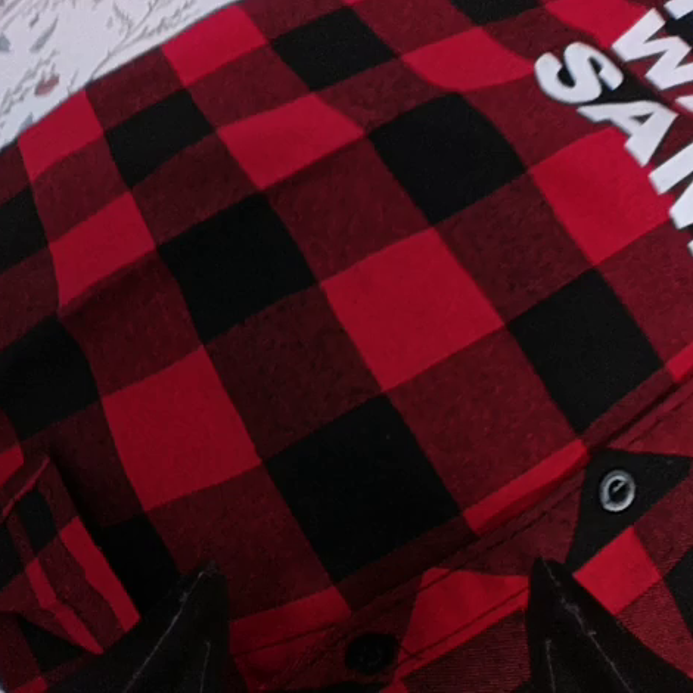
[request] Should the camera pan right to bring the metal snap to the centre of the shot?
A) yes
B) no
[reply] A
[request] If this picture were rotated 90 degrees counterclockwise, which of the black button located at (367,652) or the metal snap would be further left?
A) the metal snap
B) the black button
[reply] A
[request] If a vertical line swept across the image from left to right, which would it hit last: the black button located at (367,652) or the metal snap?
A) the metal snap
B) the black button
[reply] A
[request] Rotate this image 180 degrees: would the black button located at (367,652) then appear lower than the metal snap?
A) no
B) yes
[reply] A
